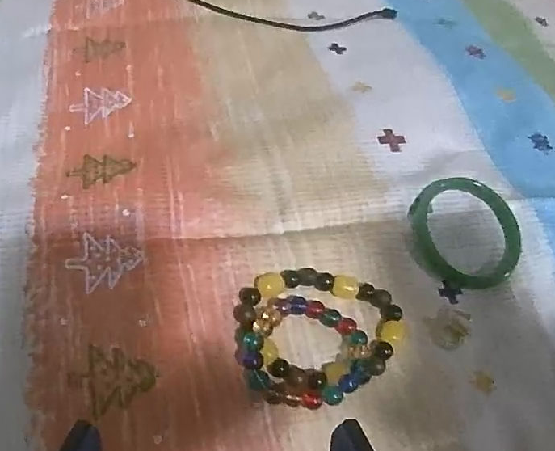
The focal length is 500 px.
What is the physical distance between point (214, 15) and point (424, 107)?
19.0 centimetres

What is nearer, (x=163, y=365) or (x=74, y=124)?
(x=163, y=365)

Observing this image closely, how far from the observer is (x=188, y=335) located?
0.23 metres

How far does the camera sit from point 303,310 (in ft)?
0.83

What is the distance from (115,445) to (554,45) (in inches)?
23.78

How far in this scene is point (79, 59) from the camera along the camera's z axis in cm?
35.0

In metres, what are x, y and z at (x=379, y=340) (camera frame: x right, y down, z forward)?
(0.054, 0.058, 0.251)

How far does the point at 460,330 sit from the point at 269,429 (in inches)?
4.82

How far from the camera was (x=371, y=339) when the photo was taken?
0.822ft

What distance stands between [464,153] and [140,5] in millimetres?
296

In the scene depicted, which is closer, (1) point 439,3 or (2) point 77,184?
(2) point 77,184

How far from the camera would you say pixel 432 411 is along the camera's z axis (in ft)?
0.76

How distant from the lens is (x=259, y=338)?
0.788ft

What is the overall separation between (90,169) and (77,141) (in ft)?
0.09

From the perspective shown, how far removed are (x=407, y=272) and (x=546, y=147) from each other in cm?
20.0

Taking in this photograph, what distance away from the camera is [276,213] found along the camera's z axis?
288mm

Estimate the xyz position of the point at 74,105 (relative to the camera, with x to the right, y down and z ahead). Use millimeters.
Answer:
(-137, -88, 320)

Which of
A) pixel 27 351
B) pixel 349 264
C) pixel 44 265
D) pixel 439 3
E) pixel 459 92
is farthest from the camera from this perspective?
pixel 439 3

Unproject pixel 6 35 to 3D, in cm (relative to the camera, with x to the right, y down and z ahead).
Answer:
(-22.6, -17.6, 36.5)

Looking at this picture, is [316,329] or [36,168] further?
[36,168]

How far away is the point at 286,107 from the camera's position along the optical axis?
34.3 centimetres

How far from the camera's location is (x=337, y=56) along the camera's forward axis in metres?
0.39

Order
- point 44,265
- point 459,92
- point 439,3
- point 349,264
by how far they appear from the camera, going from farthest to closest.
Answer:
point 439,3 → point 459,92 → point 349,264 → point 44,265
